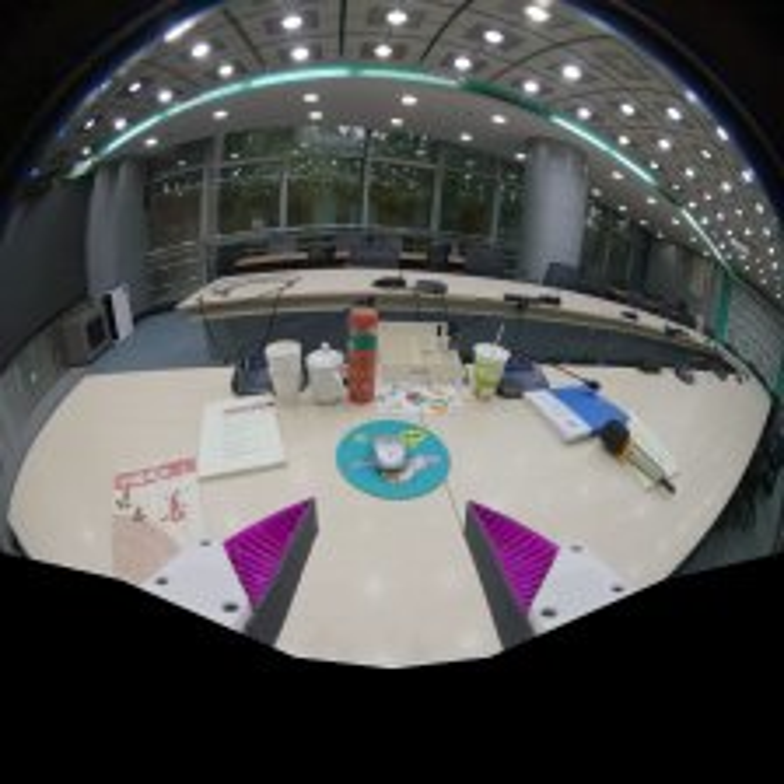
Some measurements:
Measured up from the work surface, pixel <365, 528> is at 0 cm.
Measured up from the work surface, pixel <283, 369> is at 10 cm.
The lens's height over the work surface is 41 cm.
